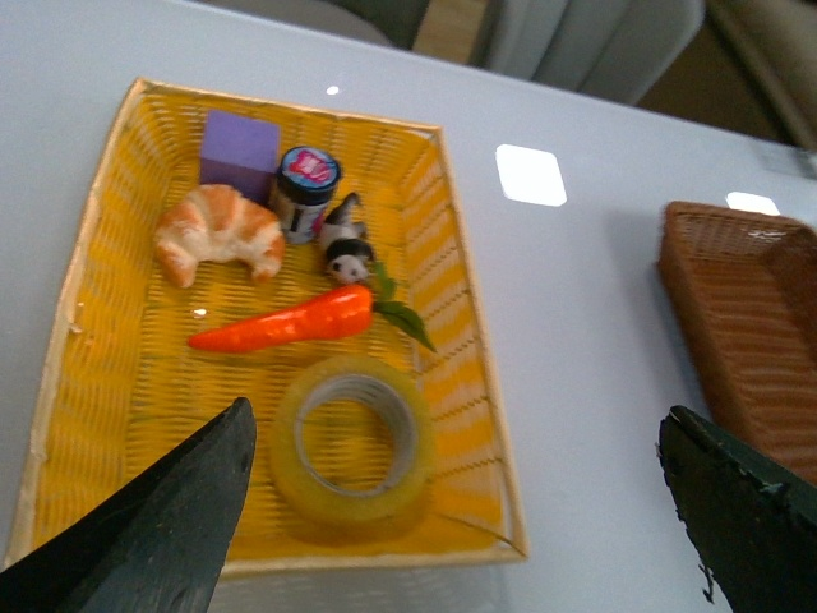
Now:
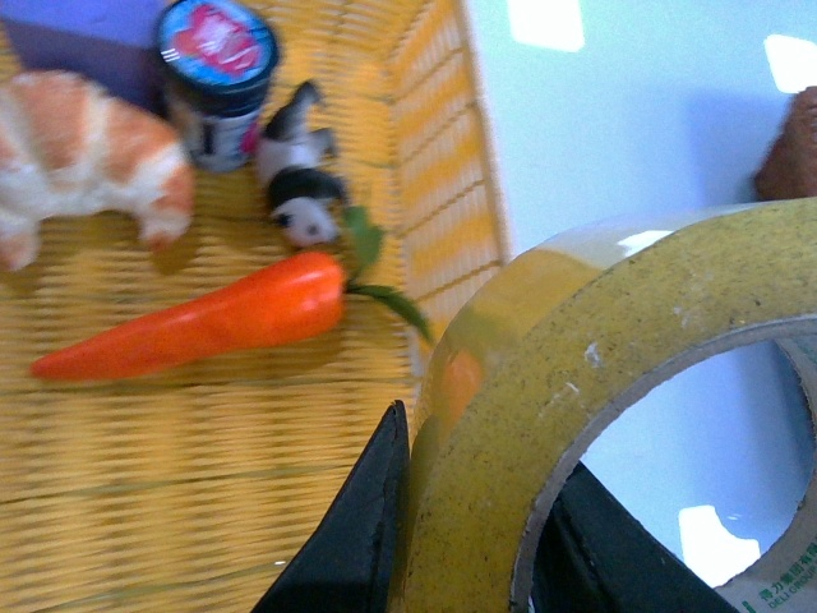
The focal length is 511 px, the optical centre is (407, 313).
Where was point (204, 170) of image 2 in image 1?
[288, 242]
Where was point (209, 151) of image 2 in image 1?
[294, 229]
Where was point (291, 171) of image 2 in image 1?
[342, 240]
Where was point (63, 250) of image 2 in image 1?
[205, 282]
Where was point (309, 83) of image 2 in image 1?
[353, 193]
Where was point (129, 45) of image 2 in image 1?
[260, 171]
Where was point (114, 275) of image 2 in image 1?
[232, 297]
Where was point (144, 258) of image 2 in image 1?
[250, 290]
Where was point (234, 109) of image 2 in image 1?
[315, 201]
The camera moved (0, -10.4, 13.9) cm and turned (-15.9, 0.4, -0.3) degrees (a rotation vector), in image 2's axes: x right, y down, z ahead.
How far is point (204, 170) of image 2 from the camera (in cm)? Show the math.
In image 1: (288, 242)
Lens distortion: small
Without the rotation = (288, 242) rotated by (15.9, -0.4, 0.3) degrees = (275, 87)
Shift in y = 87 - 170 = -83 px
Pixels from centre = 87 - 313 = -226 px
Depth = (focal length * move down - pixels from centre * move ahead) / shift = (511 * (-10.4) - (-226) * 13.9) / (-83) = (-5314.4 - (-3141.4)) / (-83) = -2173 / (-83) = 26.2 cm
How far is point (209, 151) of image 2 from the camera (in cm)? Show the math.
In image 1: (294, 229)
Lens distortion: small
Without the rotation = (294, 229) rotated by (15.9, -0.4, 0.3) degrees = (281, 71)
Shift in y = 71 - 151 = -80 px
Pixels from centre = 71 - 313 = -242 px
Depth = (focal length * move down - pixels from centre * move ahead) / shift = (511 * (-10.4) - (-242) * 13.9) / (-80) = (-5314.4 - (-3363.8)) / (-80) = -1950.6 / (-80) = 24.4 cm
